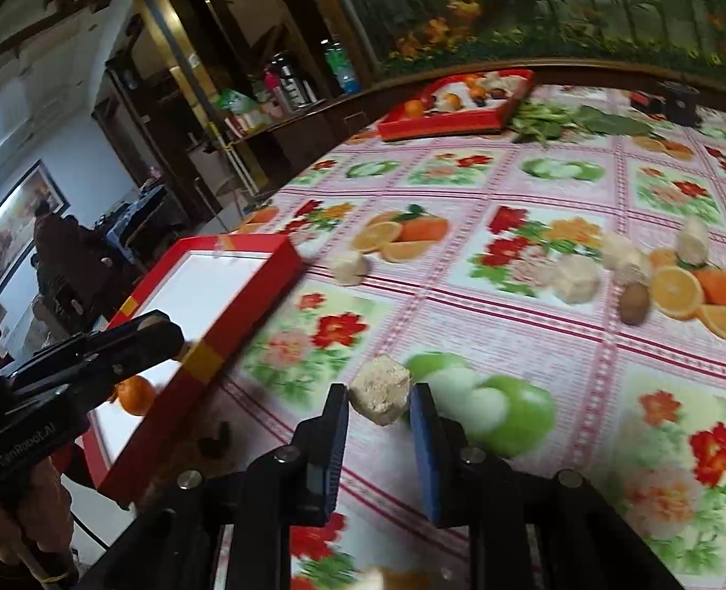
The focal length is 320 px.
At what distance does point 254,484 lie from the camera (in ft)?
0.216

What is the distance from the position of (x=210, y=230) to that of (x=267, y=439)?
3.452 meters

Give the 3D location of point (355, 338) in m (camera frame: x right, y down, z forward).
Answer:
(-0.005, 0.027, 0.202)

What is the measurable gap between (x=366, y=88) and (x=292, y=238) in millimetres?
1303

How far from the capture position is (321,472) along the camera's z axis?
7.5cm

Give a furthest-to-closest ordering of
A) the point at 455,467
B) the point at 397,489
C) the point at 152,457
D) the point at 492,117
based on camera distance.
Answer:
1. the point at 492,117
2. the point at 152,457
3. the point at 397,489
4. the point at 455,467

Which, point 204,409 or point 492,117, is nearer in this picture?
point 204,409

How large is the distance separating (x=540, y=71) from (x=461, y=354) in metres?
1.216

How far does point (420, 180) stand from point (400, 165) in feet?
0.218

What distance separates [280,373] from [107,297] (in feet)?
10.746

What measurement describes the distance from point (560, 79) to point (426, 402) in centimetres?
126.4

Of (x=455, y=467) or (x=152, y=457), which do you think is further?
(x=152, y=457)

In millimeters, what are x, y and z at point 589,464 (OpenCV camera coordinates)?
(94, 69, 97)

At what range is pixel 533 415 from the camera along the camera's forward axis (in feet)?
0.407

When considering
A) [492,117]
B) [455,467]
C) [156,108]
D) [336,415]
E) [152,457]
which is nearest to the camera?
[455,467]

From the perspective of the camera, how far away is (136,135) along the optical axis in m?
3.198

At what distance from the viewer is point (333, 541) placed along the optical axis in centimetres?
11.4

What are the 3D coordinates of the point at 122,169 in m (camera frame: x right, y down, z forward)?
(-3.560, -1.906, 3.553)

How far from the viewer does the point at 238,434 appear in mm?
179

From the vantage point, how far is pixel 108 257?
255.1 cm

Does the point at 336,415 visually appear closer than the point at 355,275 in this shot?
Yes

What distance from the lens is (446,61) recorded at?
1036mm

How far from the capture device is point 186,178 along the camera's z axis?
311.8 cm
